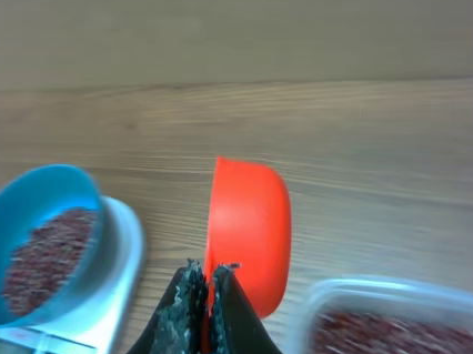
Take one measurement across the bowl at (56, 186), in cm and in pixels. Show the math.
True size ≈ 16.4 cm
Edges: (5, 326), (53, 164)
Apparent size = √((53 − 5)² + (326 − 164)²) = 169 px
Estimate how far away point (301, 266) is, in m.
0.36
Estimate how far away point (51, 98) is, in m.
0.68
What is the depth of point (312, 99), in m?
0.47
